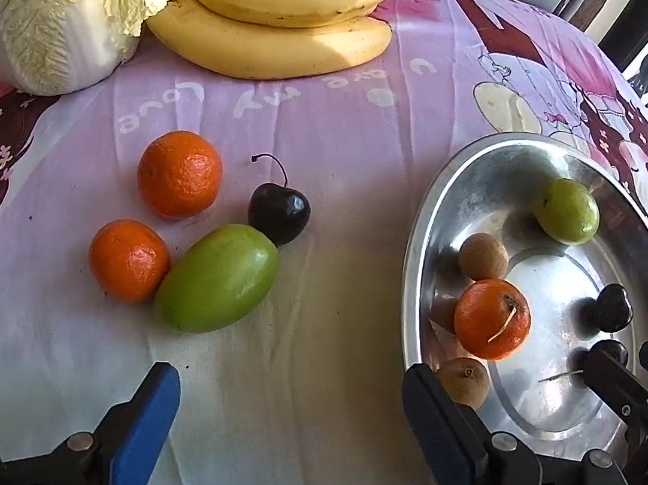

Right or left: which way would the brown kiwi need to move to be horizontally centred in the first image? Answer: left
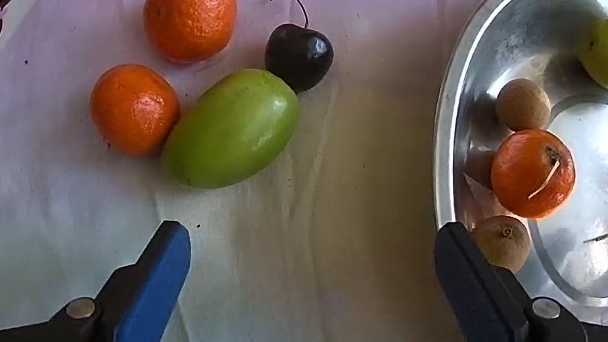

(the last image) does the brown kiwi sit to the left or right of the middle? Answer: right
